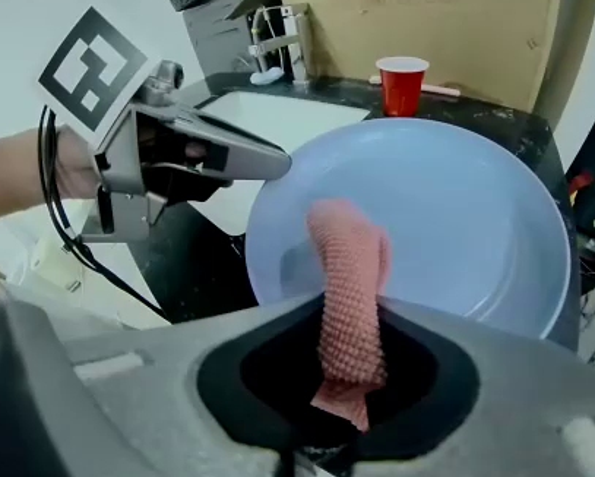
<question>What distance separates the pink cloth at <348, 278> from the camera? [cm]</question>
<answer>About 9.2 centimetres.</answer>
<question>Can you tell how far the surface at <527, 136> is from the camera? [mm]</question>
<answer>About 184 millimetres.</answer>
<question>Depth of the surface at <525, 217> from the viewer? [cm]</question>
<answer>About 12.8 centimetres.</answer>
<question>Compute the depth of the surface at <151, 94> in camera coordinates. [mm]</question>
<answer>About 120 millimetres.</answer>
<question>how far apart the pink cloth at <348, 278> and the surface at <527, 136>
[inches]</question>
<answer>About 13.6 inches.</answer>
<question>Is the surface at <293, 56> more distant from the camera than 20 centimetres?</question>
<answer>Yes.</answer>
